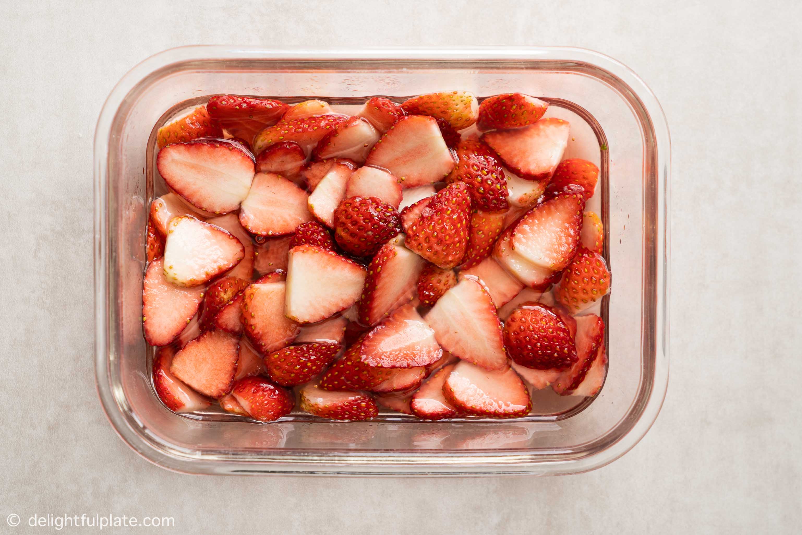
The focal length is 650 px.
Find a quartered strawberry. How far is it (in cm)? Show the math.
Position in the image: (207, 173)
Edge pixels: (156, 159), (250, 186)
Size in pixels = sqrt((250 - 156)**2 + (186 - 159)**2) = 98 px
True size ~ 3.5 cm
Distance from the camera = focal length * true size / size in pixels = 650 * 3.5 / 98 = 23.2 cm
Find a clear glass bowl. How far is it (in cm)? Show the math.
Position in the image: (391, 432)
Edge pixels: (95, 259), (664, 263)
Size in pixels = sqrt((664 - 95)**2 + (263 - 259)**2) = 569 px
True size ~ 20.5 cm
Distance from the camera = focal length * true size / size in pixels = 650 * 20.5 / 569 = 23.4 cm
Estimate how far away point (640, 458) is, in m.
0.259
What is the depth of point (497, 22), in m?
0.253
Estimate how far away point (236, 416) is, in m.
0.243
